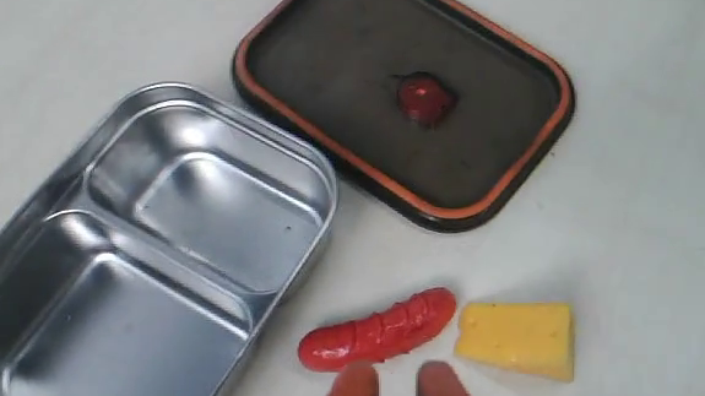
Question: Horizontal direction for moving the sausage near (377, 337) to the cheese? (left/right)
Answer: right

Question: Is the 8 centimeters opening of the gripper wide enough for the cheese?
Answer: yes

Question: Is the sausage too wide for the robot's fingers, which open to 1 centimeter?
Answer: yes

